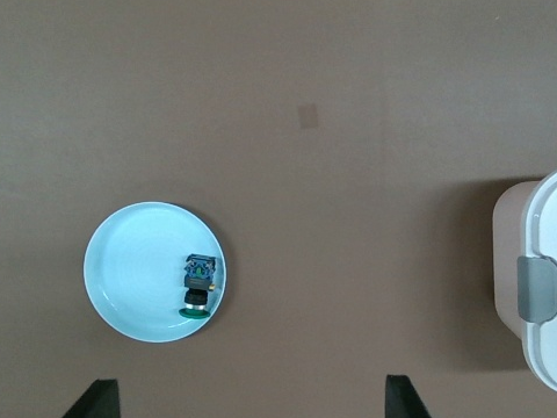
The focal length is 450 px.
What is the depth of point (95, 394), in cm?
13.6
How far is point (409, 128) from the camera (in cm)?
57.1
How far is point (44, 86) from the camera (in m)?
0.58
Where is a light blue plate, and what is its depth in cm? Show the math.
Location: (138, 250)
Endpoints: (104, 221), (205, 322)
Apparent span = sqrt((205 - 104)^2 + (322 - 221)^2) = 143 px
Real span ≈ 18.5 cm
Depth = focal length * real span / apparent span = 450 * 18.5 / 143 = 58.2 cm
